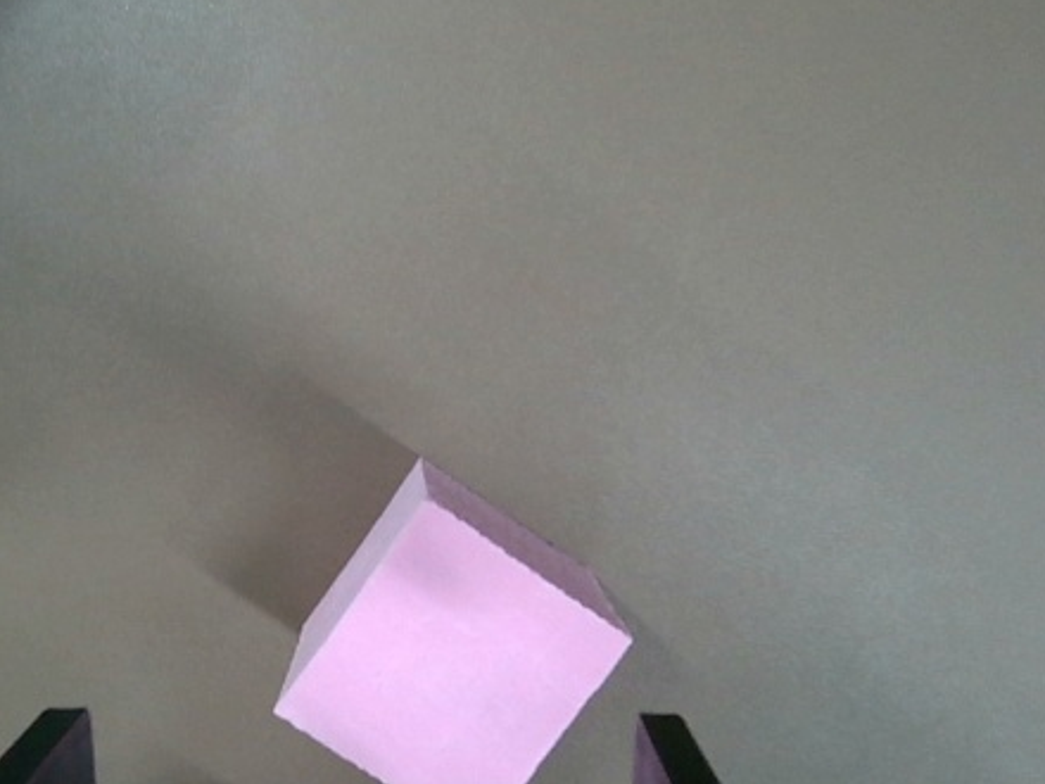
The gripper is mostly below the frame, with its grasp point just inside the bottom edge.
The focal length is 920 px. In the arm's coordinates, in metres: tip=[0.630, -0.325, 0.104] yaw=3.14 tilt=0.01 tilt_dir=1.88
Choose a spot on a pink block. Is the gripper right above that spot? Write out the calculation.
Pink block: pixel (457, 645)
Going straight down, the gripper lands at: (375, 661)
Error right in the picture ≈ 0.019 m
Error up in the picture ≈ 0.004 m
Picture right, in the arm's axes = (cos(yaw), sin(yaw)) = (cos(3.14), sin(3.14)) = (-1.000, 0.002)
Picture up, in the arm's axes = (-sin(yaw), cos(yaw)) = (-0.002, -1.000)
Move = error right * picture right + error up * picture up = 0.019 * (-1.000, 0.002) + 0.004 * (-0.002, -1.000) = (-0.019, -0.004) m
Goal = tip + move = (0.630, -0.325) + (-0.019, -0.004) = (0.611, -0.329) m
Length of the move = sqrt((-0.019)^2 + (-0.004)^2) = 0.019 m
Lined up (within 0.02 m)? 0.019 < 0.02, so yes
